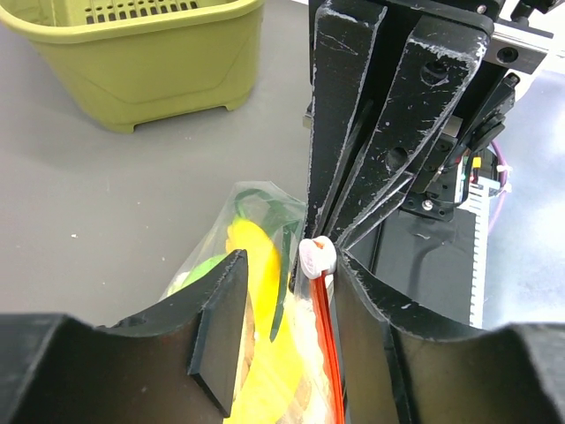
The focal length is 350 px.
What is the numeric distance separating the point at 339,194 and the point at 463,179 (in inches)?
15.25

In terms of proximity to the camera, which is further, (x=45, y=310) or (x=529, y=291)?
(x=529, y=291)

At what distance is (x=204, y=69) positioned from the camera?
39.1 cm

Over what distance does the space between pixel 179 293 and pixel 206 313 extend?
0.018 metres

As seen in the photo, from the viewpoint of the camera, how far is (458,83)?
0.102 meters

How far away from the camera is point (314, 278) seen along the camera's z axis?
0.146m

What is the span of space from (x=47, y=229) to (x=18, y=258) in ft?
0.133

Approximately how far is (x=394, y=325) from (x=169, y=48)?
36.2 centimetres

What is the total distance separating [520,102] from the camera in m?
0.538

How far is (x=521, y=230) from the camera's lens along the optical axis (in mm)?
439

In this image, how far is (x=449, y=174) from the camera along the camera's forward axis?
46.0cm

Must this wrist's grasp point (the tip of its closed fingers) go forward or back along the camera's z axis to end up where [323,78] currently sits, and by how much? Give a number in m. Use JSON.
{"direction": "back", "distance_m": 0.028}

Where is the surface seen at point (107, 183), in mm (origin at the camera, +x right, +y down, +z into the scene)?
(-222, -36, 424)

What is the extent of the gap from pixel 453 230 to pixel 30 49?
652 mm

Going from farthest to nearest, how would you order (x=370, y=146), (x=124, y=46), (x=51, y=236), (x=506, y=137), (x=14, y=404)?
(x=506, y=137)
(x=51, y=236)
(x=124, y=46)
(x=370, y=146)
(x=14, y=404)

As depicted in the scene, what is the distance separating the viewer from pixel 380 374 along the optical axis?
0.067m

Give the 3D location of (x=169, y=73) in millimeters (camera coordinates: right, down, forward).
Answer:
(-130, -153, 378)

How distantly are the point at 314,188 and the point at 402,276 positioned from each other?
0.297 m

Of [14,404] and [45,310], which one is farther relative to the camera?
[45,310]

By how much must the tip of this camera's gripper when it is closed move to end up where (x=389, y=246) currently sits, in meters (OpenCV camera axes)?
(0.123, 0.021, 0.268)

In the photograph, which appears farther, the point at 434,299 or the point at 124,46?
the point at 434,299

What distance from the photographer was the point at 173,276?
1.252 feet

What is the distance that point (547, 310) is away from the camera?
1.300ft

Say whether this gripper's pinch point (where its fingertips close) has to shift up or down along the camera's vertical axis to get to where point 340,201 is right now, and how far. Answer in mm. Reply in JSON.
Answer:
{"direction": "up", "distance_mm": 24}

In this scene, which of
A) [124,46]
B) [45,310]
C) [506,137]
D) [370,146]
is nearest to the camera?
[370,146]

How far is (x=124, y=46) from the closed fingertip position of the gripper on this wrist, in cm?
29.6

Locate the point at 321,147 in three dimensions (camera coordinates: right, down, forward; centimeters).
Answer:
(1.4, -2.6, 13.7)
